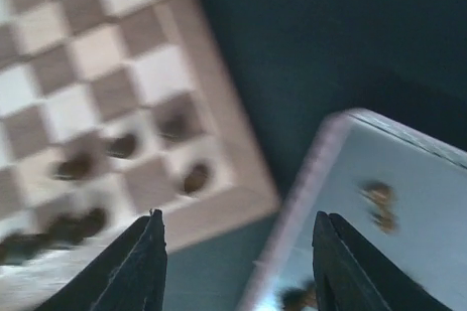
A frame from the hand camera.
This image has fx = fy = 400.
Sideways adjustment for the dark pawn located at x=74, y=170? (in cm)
Left: 9.8 centimeters.

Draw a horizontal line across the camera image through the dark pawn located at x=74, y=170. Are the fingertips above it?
No.

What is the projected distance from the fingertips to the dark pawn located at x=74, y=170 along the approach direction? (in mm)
121 millimeters.

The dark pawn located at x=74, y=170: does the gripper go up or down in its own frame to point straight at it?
Down.

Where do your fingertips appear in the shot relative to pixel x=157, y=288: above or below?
Above.

